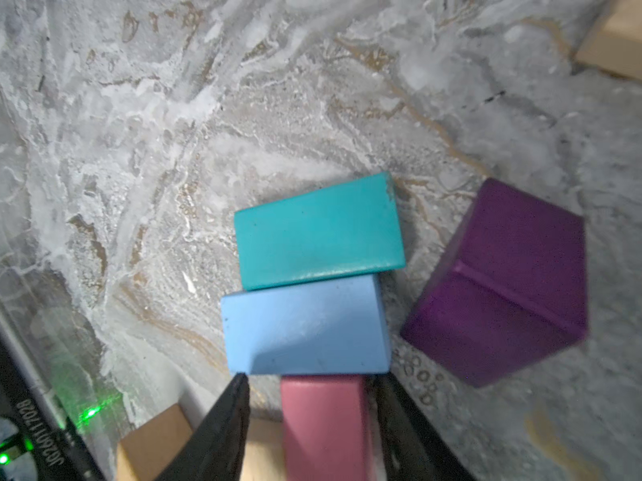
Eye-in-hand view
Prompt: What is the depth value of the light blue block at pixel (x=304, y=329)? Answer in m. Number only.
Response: 0.091

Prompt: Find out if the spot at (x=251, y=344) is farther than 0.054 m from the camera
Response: yes

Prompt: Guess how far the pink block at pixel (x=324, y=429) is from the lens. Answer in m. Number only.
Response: 0.086

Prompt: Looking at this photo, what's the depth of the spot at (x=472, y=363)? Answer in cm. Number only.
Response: 8.0

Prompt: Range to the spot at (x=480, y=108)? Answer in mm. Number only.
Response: 90

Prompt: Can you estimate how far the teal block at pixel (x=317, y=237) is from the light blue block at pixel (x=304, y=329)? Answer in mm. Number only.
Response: 29

